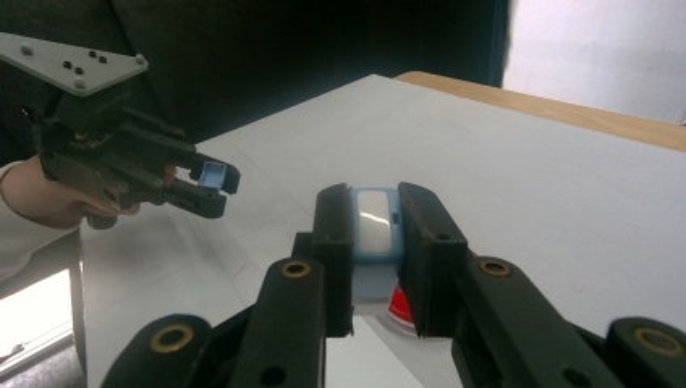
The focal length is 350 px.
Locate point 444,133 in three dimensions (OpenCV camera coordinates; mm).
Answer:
(122, -72, 423)

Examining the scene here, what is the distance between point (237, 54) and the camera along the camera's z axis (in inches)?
44.95

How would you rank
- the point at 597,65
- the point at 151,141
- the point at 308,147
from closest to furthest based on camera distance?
1. the point at 151,141
2. the point at 308,147
3. the point at 597,65

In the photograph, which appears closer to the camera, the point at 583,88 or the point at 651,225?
the point at 651,225

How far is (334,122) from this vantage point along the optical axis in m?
0.497

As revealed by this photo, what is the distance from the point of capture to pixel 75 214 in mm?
289

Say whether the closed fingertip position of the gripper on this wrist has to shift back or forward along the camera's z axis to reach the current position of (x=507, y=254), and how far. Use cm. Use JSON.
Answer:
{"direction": "forward", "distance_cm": 14.8}

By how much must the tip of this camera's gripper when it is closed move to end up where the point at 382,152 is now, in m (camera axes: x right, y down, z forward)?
(0.038, -0.054, 0.299)

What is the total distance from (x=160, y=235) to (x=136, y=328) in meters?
0.110

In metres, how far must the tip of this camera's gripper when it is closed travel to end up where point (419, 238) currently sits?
0.037

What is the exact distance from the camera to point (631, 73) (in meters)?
1.305

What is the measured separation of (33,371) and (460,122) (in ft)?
4.390

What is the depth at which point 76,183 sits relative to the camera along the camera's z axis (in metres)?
0.239

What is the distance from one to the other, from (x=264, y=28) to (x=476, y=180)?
3.433 ft

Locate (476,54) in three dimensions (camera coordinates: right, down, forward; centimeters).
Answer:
(51.2, -53.2, 133.6)

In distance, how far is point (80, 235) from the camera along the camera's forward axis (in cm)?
37.5

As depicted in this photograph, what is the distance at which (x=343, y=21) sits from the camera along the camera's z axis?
1286mm

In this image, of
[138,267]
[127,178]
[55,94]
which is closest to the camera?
[55,94]

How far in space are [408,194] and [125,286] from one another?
300 mm

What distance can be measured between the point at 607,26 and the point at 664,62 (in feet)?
0.736

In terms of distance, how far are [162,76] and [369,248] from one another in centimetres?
117.8

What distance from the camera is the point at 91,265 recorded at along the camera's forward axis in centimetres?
32.7

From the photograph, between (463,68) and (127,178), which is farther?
(463,68)

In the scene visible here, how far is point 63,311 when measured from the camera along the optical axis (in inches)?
46.00

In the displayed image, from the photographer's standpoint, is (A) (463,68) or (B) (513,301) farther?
(A) (463,68)

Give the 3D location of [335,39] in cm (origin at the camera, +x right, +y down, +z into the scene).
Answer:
(-2.4, -57.1, 130.0)

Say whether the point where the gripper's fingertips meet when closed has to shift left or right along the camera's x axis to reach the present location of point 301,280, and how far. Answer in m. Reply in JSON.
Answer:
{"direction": "left", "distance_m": 0.016}
